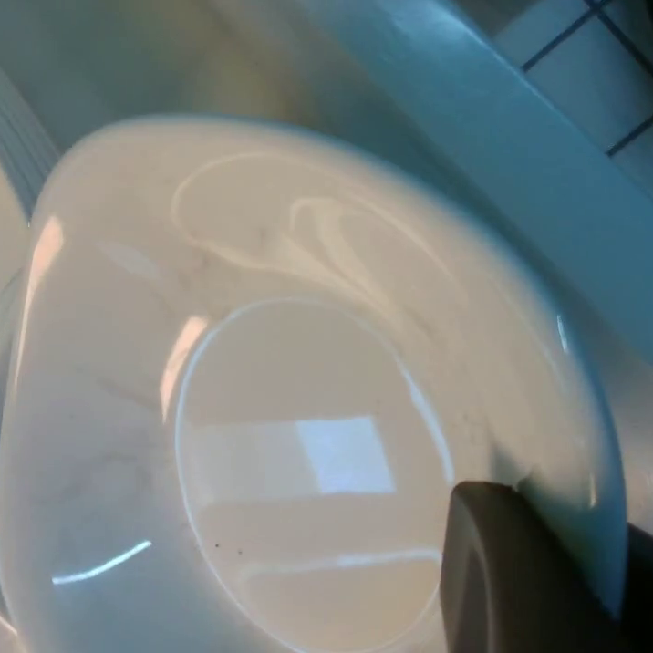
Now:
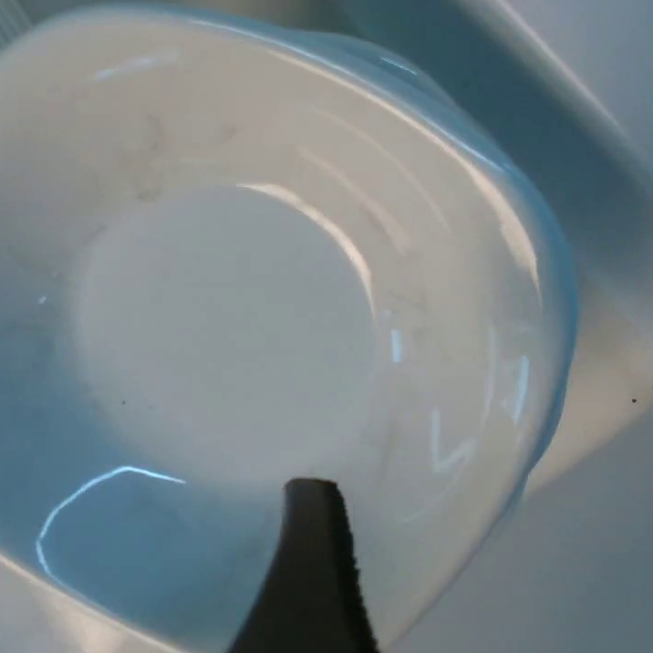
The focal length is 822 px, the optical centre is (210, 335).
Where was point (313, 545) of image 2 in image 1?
on the gripper
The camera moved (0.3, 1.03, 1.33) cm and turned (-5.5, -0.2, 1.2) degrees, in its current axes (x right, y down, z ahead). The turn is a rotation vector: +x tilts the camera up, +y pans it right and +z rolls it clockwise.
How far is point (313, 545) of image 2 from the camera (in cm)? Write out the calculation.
Same point in image 1: it moves with the camera, so can't triangulate
Estimated depth ≈ 9.6 cm
